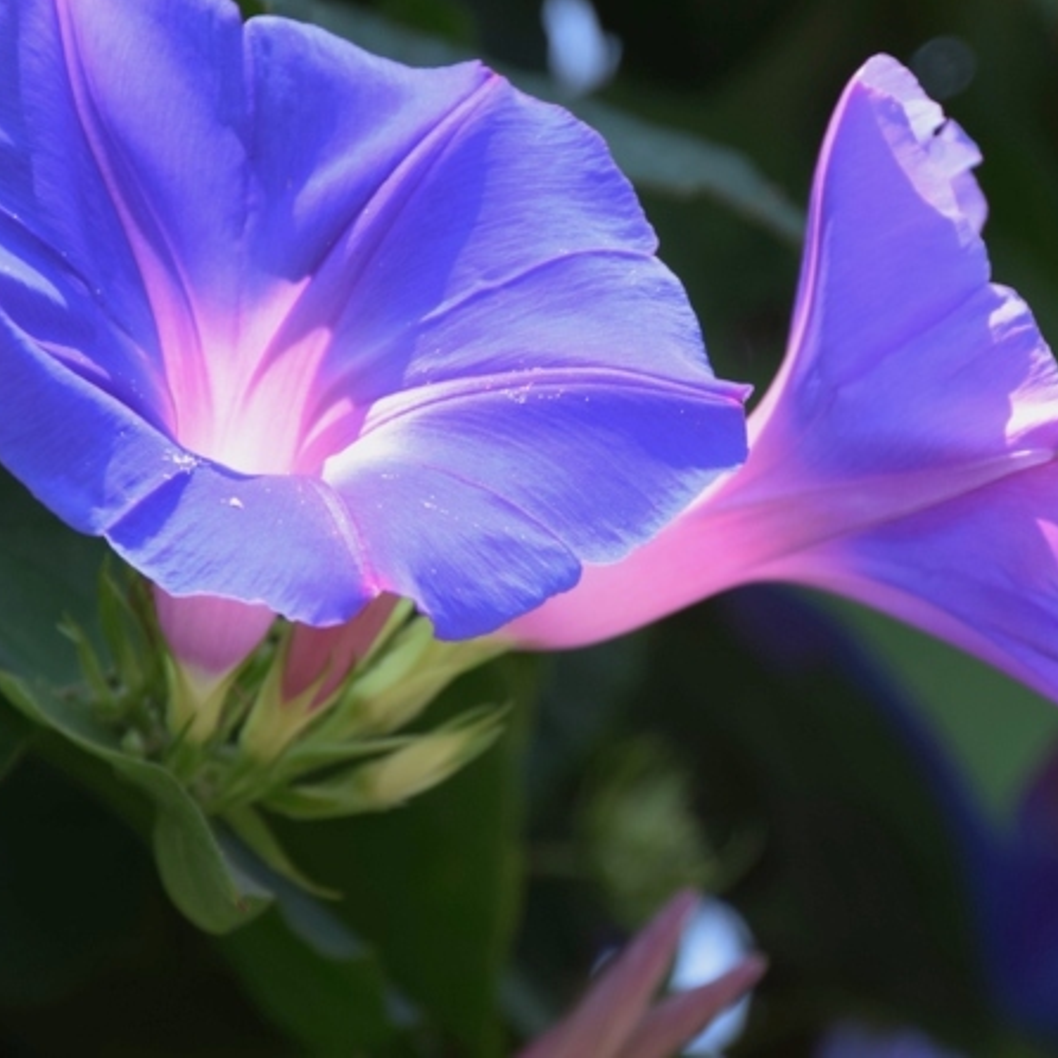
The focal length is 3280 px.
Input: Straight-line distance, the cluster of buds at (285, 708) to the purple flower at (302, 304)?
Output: 4.1 cm
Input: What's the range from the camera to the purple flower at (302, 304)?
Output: 30.5 cm
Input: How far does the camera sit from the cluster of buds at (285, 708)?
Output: 31.9 cm
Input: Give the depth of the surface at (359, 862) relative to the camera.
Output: 41.5 cm
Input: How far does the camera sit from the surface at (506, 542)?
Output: 27.6 cm
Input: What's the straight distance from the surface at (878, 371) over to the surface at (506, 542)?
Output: 5.3 cm
